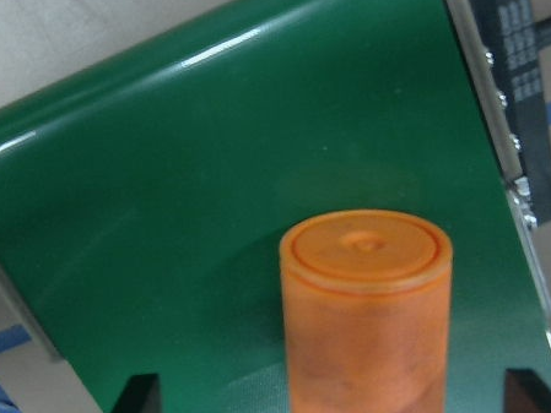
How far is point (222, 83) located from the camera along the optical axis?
0.157 m

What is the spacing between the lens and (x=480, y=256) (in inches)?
7.05

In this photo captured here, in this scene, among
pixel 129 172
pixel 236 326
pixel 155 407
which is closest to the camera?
pixel 155 407

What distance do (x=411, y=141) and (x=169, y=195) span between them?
73 mm

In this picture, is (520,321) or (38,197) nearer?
(38,197)

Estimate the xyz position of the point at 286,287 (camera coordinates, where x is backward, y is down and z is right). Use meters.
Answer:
(-0.158, 0.022, 0.003)

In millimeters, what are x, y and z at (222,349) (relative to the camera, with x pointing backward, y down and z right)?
(-189, 47, -17)

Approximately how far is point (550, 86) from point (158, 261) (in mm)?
172

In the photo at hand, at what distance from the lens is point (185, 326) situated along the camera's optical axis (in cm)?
18.5

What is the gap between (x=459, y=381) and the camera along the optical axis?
196 mm

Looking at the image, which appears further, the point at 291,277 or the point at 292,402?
the point at 292,402

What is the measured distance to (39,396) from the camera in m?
0.282

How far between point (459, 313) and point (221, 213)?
0.084 metres

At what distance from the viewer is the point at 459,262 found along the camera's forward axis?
7.07 inches

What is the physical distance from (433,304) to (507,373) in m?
0.024

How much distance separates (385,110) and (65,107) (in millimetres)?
91

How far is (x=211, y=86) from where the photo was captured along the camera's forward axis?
0.158 meters

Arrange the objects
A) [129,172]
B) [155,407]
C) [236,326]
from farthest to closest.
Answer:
1. [236,326]
2. [129,172]
3. [155,407]

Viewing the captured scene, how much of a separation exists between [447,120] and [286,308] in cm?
7.1

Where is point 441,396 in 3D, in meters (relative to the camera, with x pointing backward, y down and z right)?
(-0.167, 0.055, 0.048)

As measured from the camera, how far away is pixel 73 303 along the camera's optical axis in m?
0.181

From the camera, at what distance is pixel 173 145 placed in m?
0.163

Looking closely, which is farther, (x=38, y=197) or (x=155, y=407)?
(x=38, y=197)
